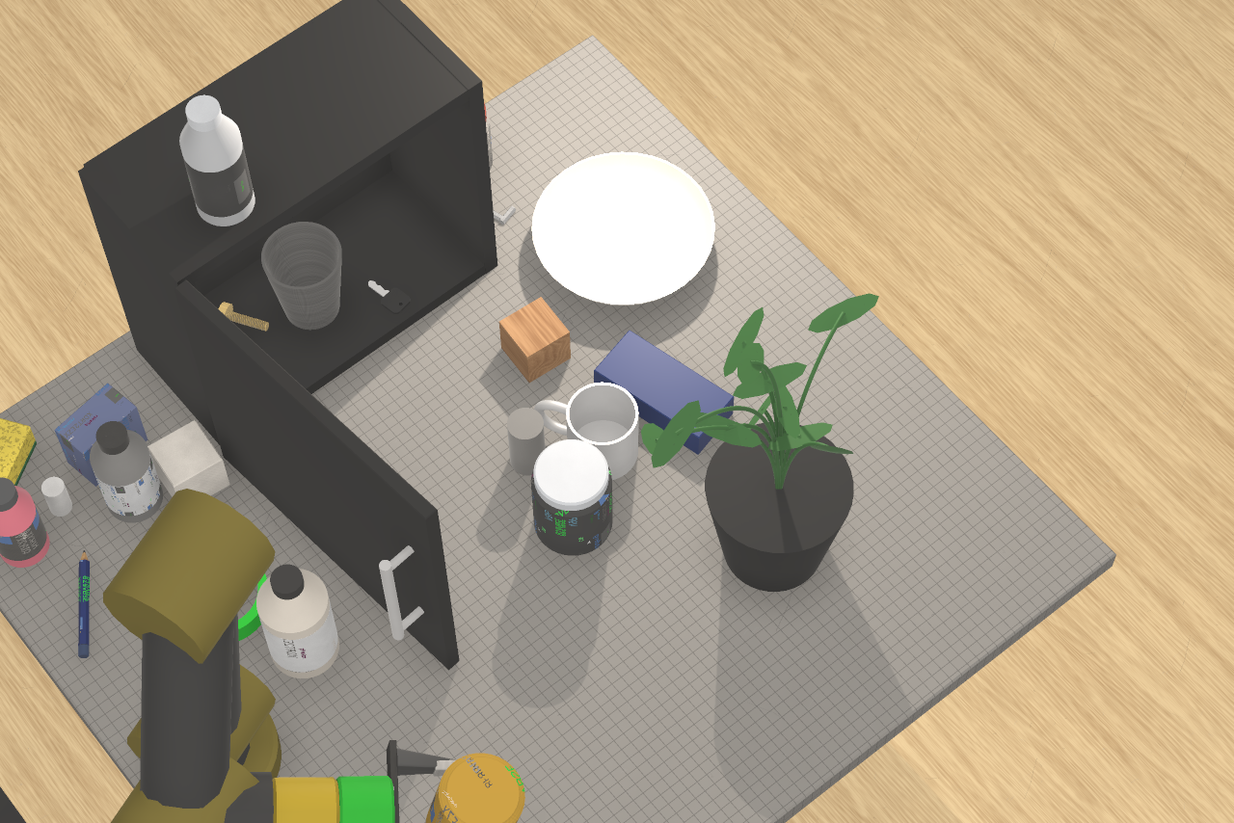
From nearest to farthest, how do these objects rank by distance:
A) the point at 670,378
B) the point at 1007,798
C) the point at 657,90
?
the point at 670,378, the point at 1007,798, the point at 657,90

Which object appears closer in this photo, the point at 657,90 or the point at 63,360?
the point at 63,360

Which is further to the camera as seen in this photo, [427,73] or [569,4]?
[569,4]

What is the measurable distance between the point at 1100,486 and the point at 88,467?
1.57m

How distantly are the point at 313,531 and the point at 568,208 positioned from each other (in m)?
0.46

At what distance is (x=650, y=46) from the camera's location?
153.40 inches

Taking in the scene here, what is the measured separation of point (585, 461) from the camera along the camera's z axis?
241.9cm

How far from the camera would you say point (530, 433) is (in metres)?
2.47

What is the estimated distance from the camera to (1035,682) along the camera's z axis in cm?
336.7

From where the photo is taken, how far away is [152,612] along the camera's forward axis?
6.333 feet

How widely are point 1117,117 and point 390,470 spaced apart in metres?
1.97

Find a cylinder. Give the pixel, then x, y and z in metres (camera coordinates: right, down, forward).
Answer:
(524, 438), at (-0.090, 0.027, 2.471)

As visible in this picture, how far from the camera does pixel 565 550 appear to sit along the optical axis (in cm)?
247.6

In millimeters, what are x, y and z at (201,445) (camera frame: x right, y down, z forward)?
(-409, 34, 2491)

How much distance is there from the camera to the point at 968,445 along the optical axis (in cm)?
254.9

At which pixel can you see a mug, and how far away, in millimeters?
(600, 422), 2560 millimeters

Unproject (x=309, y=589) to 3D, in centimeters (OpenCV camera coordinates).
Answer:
(-28.4, 16.4, 233.5)

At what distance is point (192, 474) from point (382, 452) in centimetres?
19.5

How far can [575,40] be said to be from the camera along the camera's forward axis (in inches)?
153.65
